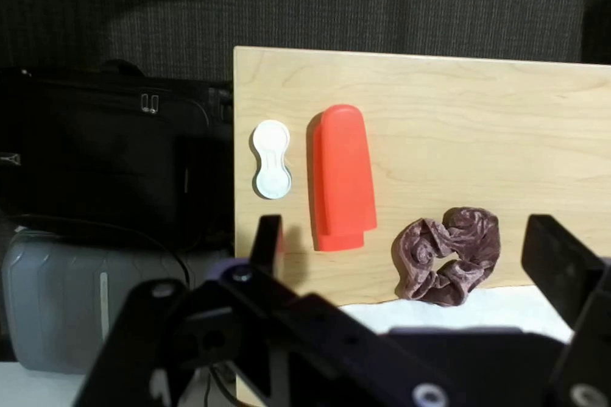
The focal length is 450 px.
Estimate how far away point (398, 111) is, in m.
0.385
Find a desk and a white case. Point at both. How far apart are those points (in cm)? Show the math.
Desk: at (509, 127), depth ≈ 39.5 cm
White case: at (271, 158), depth ≈ 37.8 cm
Difference across the image ≈ 21.0 cm
Depth difference = 39.5 - 37.8 = 1.7 cm
Total distance = sqrt(difference across the image^2 + depth difference^2) = sqrt(21.0^2 + 1.7^2) = 21.1 cm
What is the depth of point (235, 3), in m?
1.097
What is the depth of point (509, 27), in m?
1.133
